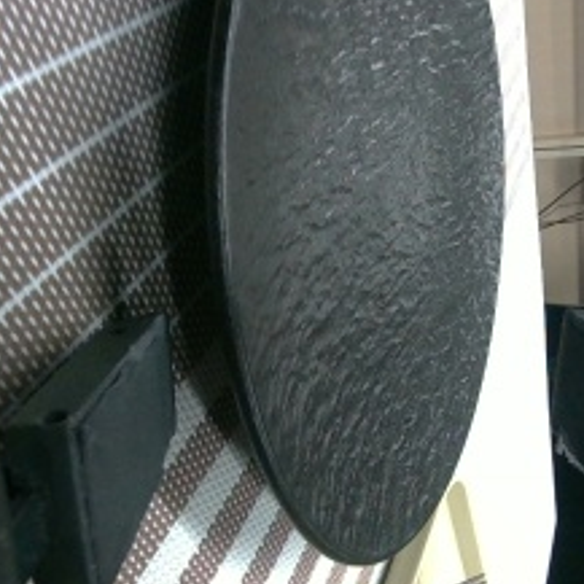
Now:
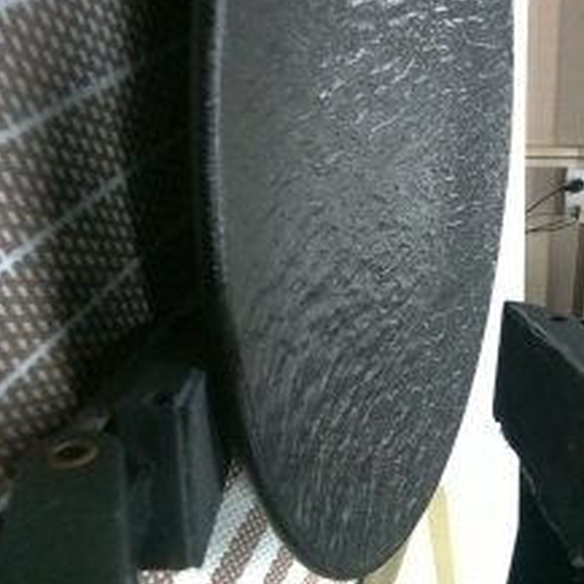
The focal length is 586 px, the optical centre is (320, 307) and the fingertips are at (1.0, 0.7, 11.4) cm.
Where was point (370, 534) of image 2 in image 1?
[383, 527]
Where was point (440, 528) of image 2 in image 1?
[462, 522]
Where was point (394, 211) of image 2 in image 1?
[392, 243]
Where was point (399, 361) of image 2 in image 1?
[406, 374]
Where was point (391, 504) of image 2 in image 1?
[404, 501]
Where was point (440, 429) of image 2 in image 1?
[449, 431]
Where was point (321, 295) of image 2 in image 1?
[327, 328]
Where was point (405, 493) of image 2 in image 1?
[416, 491]
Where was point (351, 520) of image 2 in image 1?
[364, 516]
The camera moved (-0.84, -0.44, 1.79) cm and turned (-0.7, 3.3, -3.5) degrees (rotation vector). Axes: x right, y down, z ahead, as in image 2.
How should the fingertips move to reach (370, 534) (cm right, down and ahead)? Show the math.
Same point in image 1: (383, 527)
Lens distortion: small
Without the rotation = (383, 527) rotated by (0.7, -3.3, 3.5) degrees = (336, 520)
Shift in x = 336 - 370 = -34 px
Pixels from centre = 336 - 320 = 16 px
Depth = (focal length * move right - pixels from centre * move ahead) / shift = (586 * (-0.84) - 16 * 1.79) / (-34) = (-492.24 - 28.64) / (-34) = -520.88 / (-34) = 15.3 cm
Right of the camera = (x - centre x) * depth / focal length = (370 - 320) * 15.3 / 586 = 1.3 cm
Down from the camera = (y - centre y) * depth / focal length = (534 - 307) * 15.3 / 586 = 5.9 cm
From the fingertips = (right, down, depth) - fingertips = (1.3, 5.9, 15.3) - (1.0, 0.7, 11.4) = (0.3, 5.2, 3.9) cm
Would closing now pinch that exact spot? no
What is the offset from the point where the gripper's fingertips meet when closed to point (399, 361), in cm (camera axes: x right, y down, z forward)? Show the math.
Same point in image 1: (406, 374)
Lens distortion: small
Without the rotation = (406, 374) rotated by (0.7, -3.3, 3.5) degrees = (368, 370)
Shift in x = 368 - 399 = -31 px
Pixels from centre = 368 - 320 = 48 px
Depth = (focal length * move right - pixels from centre * move ahead) / shift = (586 * (-0.84) - 48 * 1.79) / (-31) = (-492.24 - 85.92) / (-31) = -578.16 / (-31) = 18.7 cm
Right of the camera = (x - centre x) * depth / focal length = (399 - 320) * 18.7 / 586 = 2.5 cm
Down from the camera = (y - centre y) * depth / focal length = (361 - 307) * 18.7 / 586 = 1.7 cm
From the fingertips = (right, down, depth) - fingertips = (2.5, 1.7, 18.7) - (1.0, 0.7, 11.4) = (1.5, 1.0, 7.3) cm
Would closing now pinch that exact spot? no
